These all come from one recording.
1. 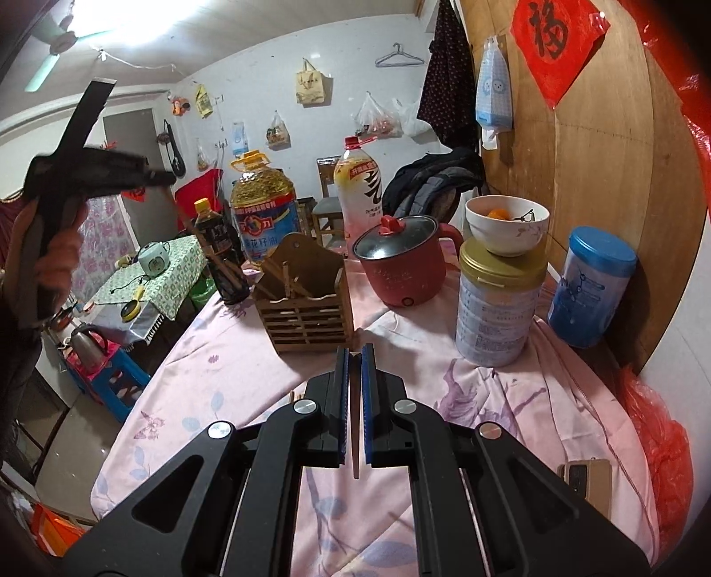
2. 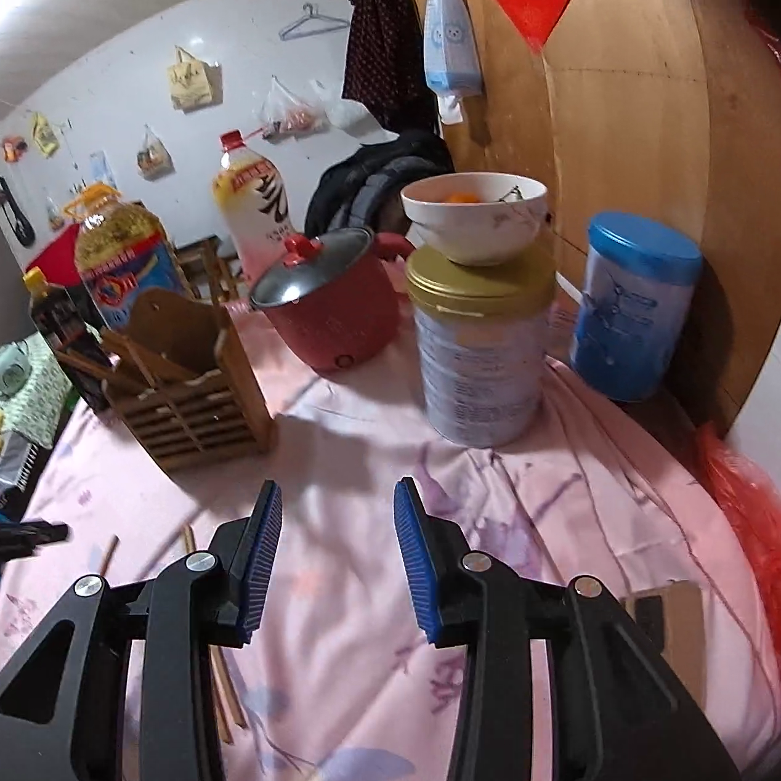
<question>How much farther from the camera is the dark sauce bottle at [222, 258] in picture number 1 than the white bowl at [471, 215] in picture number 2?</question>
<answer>36.5 cm</answer>
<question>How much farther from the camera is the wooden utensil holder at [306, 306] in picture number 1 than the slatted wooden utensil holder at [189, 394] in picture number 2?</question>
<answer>6.8 cm</answer>
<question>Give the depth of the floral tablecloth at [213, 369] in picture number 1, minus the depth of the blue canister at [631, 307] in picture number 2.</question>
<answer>19.0 cm</answer>
